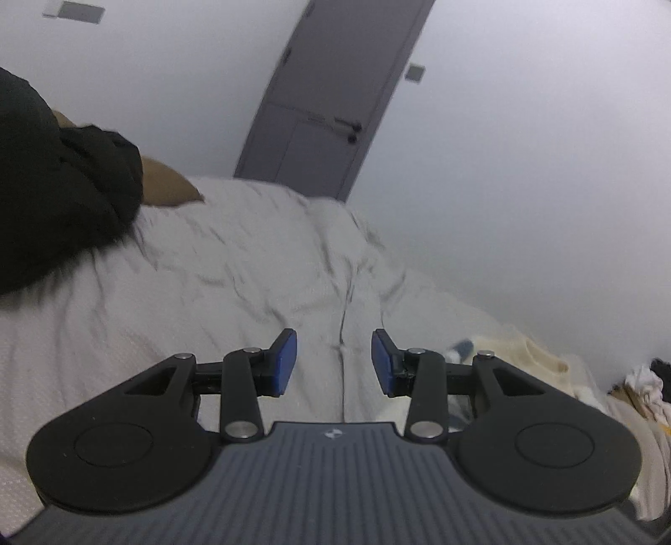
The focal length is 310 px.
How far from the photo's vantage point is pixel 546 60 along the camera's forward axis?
0.91 meters

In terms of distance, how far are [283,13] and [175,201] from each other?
1.66 meters

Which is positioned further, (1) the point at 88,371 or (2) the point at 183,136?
(2) the point at 183,136

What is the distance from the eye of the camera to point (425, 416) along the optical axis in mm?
64

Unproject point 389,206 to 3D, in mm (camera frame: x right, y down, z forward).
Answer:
(232, -245, 1380)

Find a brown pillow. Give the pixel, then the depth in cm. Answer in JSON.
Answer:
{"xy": [168, 184], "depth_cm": 59.2}

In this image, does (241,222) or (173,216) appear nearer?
(173,216)

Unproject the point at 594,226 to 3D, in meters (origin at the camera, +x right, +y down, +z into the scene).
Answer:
(0.982, -0.135, 0.891)

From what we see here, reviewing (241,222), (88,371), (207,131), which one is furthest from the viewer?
(207,131)

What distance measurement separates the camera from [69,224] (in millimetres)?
286

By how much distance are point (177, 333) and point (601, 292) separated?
1329mm

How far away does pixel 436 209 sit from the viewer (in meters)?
1.26

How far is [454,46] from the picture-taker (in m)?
1.14

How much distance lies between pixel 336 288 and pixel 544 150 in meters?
1.04

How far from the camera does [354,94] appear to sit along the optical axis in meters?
1.45

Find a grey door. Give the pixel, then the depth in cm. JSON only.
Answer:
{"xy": [327, 117], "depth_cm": 153.8}

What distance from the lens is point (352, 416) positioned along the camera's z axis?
1.074 ft

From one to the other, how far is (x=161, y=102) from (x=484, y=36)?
1602mm

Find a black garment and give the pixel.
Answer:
[54,201]

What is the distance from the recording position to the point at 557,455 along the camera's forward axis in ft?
0.14
